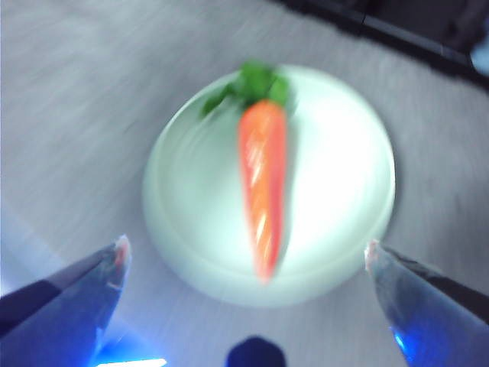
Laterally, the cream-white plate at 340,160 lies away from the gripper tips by 0.08 metres right.
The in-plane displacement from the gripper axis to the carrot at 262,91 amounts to 0.01 metres right and 0.04 metres up.
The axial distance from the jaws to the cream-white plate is 0.16 metres.
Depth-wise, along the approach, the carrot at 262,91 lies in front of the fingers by 0.18 metres.
